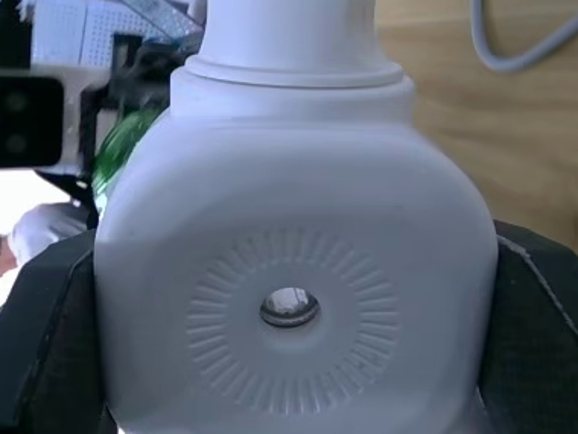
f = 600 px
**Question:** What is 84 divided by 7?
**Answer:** 12

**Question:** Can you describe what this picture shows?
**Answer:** A large white plastic object with a narrower top and a ring of raised ridges sits between two dark gripper fingers, with a wood-look surface and some clutter behind it.

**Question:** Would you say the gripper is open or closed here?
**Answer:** Open, around an object

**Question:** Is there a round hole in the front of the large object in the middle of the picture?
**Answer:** Yes, there is.

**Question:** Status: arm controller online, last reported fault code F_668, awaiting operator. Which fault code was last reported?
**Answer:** The last reported fault code was F_668.

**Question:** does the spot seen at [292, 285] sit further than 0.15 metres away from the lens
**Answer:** no

